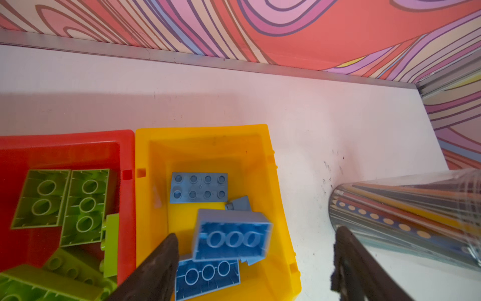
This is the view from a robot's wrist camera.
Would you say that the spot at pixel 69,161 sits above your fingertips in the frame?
yes
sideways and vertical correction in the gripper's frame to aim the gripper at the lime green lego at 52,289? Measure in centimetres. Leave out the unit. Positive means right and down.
-14.3, 6.0
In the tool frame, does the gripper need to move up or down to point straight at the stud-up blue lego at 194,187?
down
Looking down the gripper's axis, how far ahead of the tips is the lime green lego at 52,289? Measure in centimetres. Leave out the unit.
1.0
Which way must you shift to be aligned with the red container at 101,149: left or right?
left
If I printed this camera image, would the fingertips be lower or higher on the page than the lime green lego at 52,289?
higher
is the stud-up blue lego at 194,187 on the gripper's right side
no
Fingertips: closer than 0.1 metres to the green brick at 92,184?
no
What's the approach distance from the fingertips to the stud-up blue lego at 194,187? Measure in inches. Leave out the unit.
3.5
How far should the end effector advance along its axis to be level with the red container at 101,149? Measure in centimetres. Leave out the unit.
6.6
